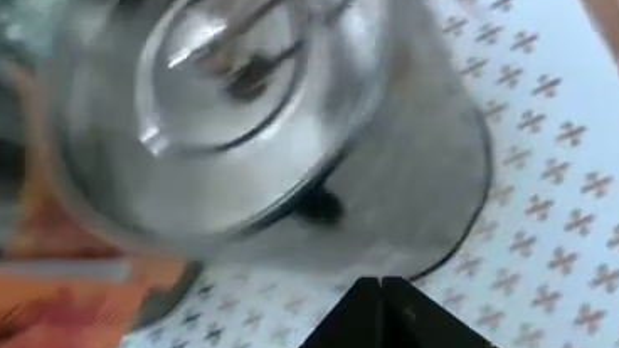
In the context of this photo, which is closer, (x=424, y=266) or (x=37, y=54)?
(x=424, y=266)

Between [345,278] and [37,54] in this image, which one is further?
[37,54]

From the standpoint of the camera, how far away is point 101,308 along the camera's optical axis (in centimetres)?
14.5

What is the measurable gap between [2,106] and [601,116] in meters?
0.15

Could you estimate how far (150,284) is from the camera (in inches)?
6.89

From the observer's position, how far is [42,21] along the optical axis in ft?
0.70

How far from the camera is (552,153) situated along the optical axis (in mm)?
153

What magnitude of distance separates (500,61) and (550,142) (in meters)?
0.03

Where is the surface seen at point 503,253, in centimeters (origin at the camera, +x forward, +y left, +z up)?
(15.2, -5.5, -2.3)

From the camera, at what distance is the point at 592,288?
140 millimetres

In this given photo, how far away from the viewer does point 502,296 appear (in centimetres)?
14.9

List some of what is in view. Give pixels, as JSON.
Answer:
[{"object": "shiny metal can", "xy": [271, 83]}]

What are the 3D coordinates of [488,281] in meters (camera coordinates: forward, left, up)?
(0.152, -0.051, -0.031)

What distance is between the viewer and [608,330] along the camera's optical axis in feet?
0.45

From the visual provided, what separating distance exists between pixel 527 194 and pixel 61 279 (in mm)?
126

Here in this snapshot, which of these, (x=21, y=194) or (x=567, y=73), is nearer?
(x=21, y=194)

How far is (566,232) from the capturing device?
146 millimetres

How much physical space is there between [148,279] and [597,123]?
142 mm
